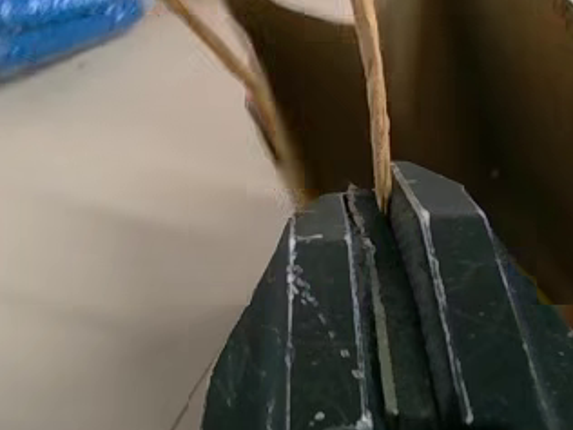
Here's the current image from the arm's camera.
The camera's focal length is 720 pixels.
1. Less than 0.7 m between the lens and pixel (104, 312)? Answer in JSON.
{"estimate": true}
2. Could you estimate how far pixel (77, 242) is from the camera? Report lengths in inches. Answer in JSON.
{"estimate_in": 13.3}
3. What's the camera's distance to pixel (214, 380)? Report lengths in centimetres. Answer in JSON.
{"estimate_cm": 6.5}
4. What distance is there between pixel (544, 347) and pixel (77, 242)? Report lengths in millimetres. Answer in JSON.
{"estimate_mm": 300}
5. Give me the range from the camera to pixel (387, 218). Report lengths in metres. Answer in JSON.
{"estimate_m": 0.086}
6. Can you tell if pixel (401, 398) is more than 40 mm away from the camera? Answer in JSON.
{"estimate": true}
